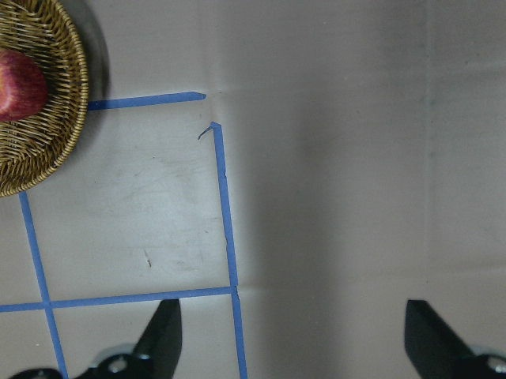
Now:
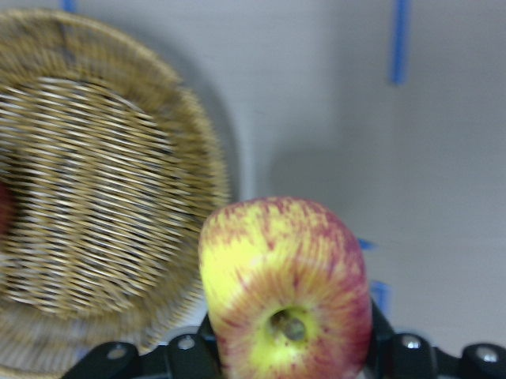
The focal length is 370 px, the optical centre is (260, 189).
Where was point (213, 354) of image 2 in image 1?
out of view
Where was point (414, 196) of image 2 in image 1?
[219, 48]
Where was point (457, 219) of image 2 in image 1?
[253, 64]
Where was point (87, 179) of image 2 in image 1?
out of view
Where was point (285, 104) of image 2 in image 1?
out of view
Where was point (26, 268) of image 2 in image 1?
out of view
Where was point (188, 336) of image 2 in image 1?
on the gripper
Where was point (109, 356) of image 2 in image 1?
on the gripper
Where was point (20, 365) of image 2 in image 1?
out of view
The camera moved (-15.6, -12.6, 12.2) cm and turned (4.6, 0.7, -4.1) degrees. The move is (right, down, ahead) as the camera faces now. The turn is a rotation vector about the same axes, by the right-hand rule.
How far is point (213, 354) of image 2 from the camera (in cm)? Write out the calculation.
Same point in image 1: out of view, so can't triangulate
Estimated depth ≈ 11.6 cm
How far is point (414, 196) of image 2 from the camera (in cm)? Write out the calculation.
Same point in image 1: (219, 48)
Lens distortion: small
Without the rotation = (219, 48) rotated by (-4.6, -0.7, 4.1) degrees = (224, 78)
Parallax in x = 224 − 414 = -190 px
Pixels from centre = 224 − 260 = -36 px
Depth = (focal length × move right − pixels from centre × move ahead) ÷ parallax = (370 × (-15.6) − (-36) × 12.2) ÷ (-190) = (-5772 − (-439.2)) ÷ (-190) = -5332.8 ÷ (-190) = 28.1 cm
